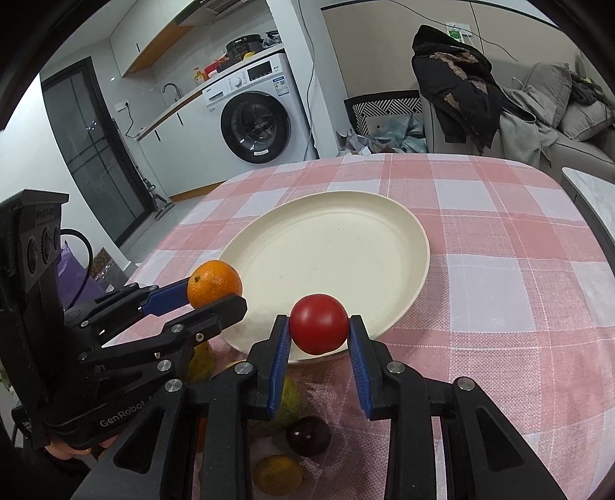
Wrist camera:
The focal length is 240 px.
Which is nearer in depth, the point at (205, 297) or the point at (263, 337)?
the point at (205, 297)

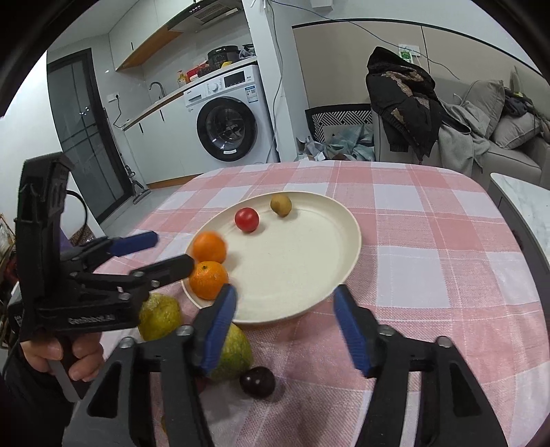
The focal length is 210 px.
Which is nearer in depth, the point at (344, 165) or the point at (303, 382)?
the point at (303, 382)

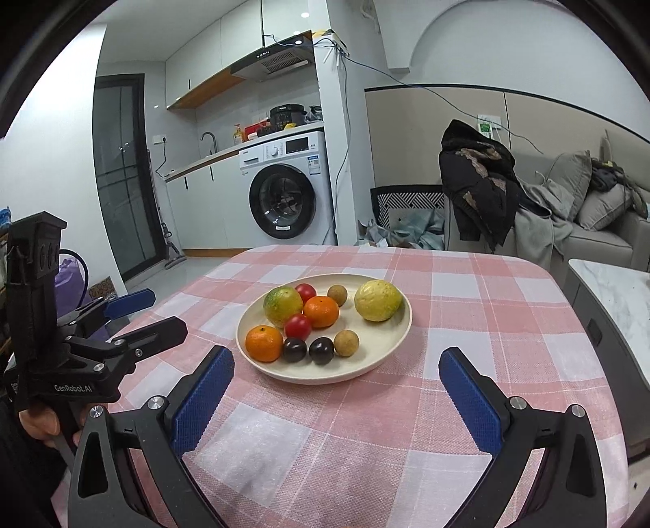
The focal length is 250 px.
Which is nearer in depth, the point at (178, 446) or the point at (240, 366)?
the point at (178, 446)

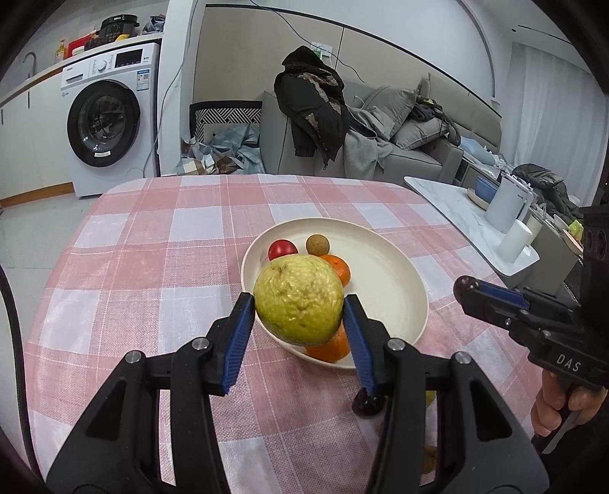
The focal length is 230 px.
Which is nearer in depth, the point at (414, 352) or the point at (164, 79)?
the point at (414, 352)

